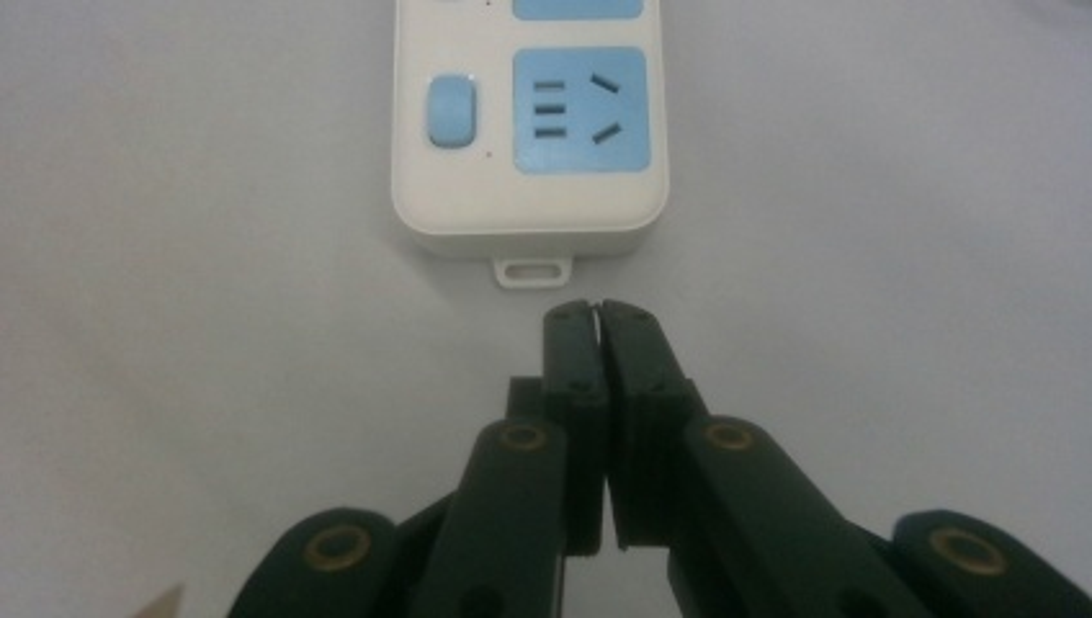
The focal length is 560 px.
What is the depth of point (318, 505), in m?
0.157
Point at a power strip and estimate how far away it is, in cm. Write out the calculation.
Location: (529, 145)
Endpoints: (392, 144), (665, 144)
Span in pixels = 665 - 392 = 273 px
Physical span ≈ 7.0 cm
Depth = focal length * physical span / span in pixels = 560 * 7.0 / 273 = 14.4 cm
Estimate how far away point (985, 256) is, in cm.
16.9
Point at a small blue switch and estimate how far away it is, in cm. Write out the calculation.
Location: (451, 101)
Endpoints: (451, 75), (451, 148)
Span in pixels = 148 - 75 = 73 px
Physical span ≈ 2.0 cm
Depth = focal length * physical span / span in pixels = 560 * 2.0 / 73 = 15.3 cm
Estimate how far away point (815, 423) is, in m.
0.161
